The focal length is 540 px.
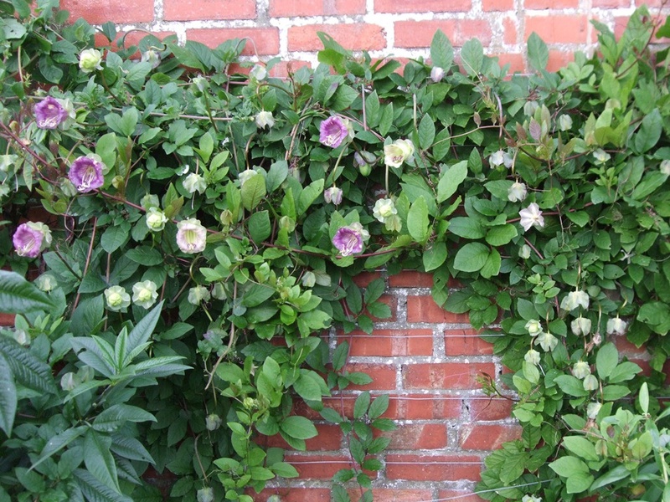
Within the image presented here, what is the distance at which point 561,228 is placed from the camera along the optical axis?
1.22 meters

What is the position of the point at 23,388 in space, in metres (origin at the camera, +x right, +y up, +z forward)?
(-0.51, -0.22, 0.88)

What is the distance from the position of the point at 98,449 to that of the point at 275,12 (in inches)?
40.6

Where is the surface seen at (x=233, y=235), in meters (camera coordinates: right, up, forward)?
(-0.22, 0.03, 1.16)

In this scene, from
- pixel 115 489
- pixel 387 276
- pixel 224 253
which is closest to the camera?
pixel 115 489

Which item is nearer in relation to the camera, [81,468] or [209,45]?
[81,468]

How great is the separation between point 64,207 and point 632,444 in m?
1.23

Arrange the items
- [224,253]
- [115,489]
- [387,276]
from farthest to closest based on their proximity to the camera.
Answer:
[387,276] > [224,253] > [115,489]

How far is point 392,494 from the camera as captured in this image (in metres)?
1.33

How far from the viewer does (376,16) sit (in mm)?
1310

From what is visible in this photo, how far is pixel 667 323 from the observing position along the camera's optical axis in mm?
1219

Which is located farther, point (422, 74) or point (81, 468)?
point (422, 74)

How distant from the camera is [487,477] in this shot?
4.22 feet

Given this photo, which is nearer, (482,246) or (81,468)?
(81,468)

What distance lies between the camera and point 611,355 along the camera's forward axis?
1.21 m

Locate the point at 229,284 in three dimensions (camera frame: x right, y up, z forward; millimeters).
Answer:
(-229, -74, 1188)

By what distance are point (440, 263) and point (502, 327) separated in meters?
0.24

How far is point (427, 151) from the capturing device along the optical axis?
1.25 m

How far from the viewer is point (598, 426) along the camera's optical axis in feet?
3.78

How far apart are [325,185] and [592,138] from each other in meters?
0.58

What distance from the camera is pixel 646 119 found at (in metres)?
1.16

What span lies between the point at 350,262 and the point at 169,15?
77 cm

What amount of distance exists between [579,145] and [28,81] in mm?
1238
